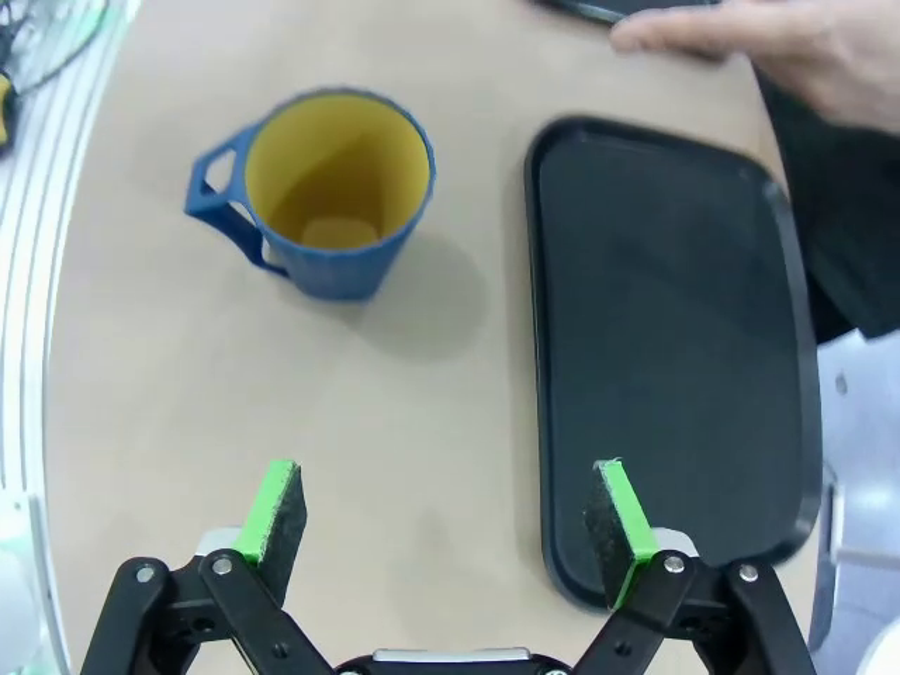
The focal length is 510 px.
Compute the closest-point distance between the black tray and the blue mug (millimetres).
85
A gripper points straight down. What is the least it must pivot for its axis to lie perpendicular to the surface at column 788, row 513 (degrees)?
3
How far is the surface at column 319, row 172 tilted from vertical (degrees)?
4
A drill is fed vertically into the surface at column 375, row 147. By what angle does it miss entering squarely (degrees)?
88
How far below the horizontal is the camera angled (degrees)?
75
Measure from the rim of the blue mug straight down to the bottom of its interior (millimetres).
116
